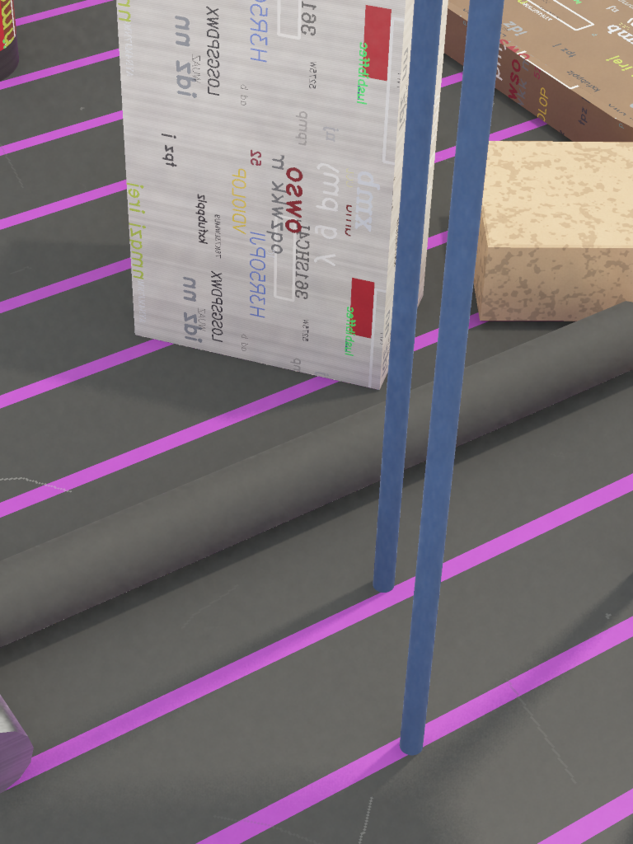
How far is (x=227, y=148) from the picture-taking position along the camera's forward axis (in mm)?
577

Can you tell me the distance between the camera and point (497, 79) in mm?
784

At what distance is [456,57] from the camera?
80.5cm

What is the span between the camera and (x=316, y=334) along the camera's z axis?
0.62m

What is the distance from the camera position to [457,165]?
36.7cm

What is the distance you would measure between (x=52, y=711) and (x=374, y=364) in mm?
184

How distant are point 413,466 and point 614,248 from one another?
0.12 metres

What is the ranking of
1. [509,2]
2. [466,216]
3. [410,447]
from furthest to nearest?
[509,2], [410,447], [466,216]

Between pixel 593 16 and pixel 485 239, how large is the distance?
9.82 inches

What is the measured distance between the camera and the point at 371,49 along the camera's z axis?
1.757 ft

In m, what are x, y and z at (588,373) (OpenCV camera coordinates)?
(0.098, -0.017, 0.610)

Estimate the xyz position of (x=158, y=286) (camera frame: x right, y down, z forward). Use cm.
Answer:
(-5.8, -5.0, 62.6)

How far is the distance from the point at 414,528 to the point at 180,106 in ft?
0.54

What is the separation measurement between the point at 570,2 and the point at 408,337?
42.6 centimetres

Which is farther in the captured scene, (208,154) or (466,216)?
(208,154)

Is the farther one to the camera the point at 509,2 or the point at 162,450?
the point at 509,2

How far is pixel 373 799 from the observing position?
48.7 centimetres

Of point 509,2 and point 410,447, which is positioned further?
point 509,2

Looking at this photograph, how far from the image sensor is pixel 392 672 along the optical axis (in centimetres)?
52.3

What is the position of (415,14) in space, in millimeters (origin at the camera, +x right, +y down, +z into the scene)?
(24, -100, 415)

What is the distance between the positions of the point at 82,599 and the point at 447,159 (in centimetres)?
30.9

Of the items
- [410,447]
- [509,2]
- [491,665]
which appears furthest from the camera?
[509,2]

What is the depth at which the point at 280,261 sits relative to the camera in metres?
0.60
